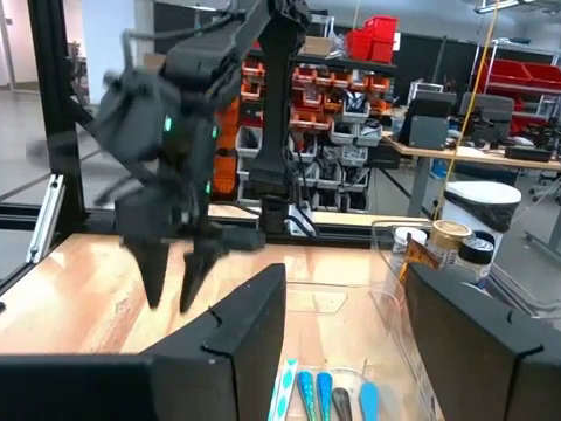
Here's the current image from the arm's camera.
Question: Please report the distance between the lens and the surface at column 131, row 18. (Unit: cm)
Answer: 459.0

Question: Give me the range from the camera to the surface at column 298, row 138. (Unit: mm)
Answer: 2317

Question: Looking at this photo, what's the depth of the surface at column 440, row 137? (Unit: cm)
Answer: 221.6

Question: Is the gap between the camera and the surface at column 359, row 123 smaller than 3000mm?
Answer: Yes.

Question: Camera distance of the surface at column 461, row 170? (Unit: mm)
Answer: 2635

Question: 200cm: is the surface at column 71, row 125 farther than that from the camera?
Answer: No.

